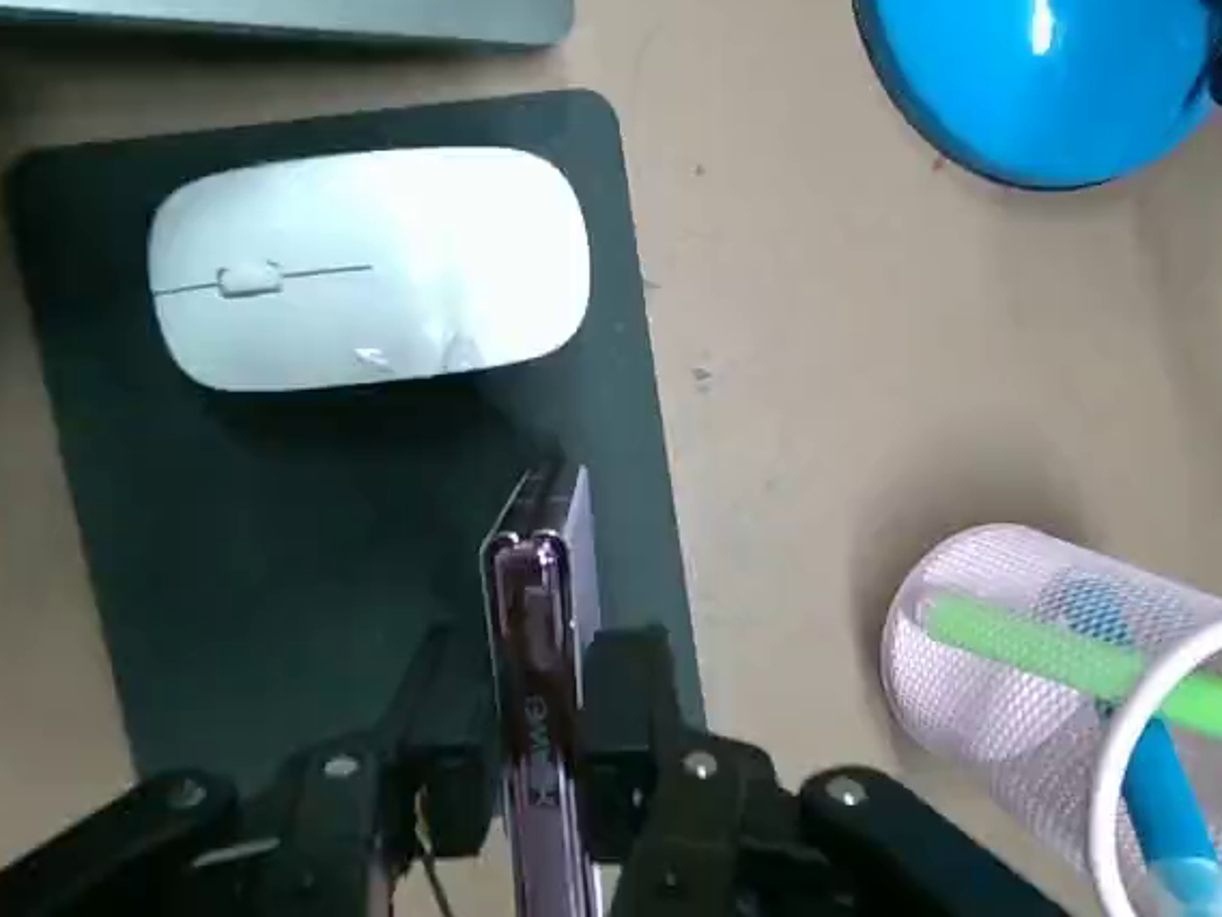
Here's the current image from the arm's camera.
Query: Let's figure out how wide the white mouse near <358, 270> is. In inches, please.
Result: 2.2 inches
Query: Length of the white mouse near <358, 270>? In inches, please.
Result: 4.4 inches
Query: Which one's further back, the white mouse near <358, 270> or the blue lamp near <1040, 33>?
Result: the blue lamp
